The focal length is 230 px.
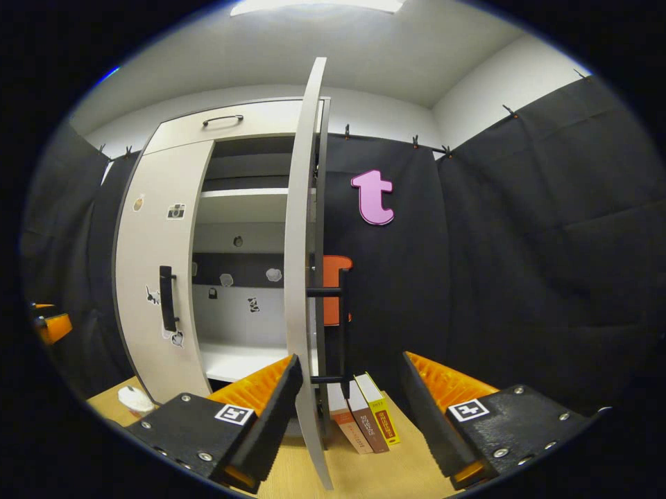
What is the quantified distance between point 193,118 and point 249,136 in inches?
8.26

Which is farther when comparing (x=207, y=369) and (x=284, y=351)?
(x=284, y=351)

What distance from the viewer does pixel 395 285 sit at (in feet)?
3.249

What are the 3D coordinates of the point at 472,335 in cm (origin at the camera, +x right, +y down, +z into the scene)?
(66.6, 47.1, 84.0)

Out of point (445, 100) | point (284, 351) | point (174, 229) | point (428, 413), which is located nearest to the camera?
point (428, 413)

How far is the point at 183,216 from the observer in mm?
387

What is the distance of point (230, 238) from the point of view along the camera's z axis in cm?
71.9

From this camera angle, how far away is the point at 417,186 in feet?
3.700

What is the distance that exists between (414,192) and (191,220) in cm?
106.8

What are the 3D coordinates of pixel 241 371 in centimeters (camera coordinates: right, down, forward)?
(-22.9, 33.3, 43.4)

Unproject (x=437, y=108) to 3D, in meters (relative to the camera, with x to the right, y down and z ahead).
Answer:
(1.193, -1.922, 1.918)

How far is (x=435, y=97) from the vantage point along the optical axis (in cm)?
186.4

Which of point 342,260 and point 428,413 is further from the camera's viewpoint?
point 342,260

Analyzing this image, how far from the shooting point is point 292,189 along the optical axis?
0.173m

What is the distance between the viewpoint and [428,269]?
40.69 inches

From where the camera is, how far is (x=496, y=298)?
0.763 metres

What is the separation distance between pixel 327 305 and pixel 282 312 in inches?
9.27

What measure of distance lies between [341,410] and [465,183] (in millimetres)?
1286

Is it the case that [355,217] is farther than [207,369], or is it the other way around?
[355,217]

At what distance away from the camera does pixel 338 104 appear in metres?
1.769

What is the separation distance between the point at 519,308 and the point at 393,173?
0.980 metres

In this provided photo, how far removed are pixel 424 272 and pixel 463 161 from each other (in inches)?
30.72

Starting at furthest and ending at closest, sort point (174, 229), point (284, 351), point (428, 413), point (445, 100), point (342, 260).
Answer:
point (445, 100) > point (342, 260) > point (284, 351) > point (174, 229) > point (428, 413)
